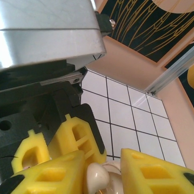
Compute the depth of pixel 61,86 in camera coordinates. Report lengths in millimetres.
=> About 106mm.
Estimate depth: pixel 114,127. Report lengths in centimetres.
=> About 47.8cm.
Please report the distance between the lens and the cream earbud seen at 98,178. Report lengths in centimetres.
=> About 8.0cm.
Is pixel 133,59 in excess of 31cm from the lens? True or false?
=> True.
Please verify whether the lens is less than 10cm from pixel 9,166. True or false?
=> True.
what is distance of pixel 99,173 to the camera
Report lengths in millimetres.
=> About 81mm.
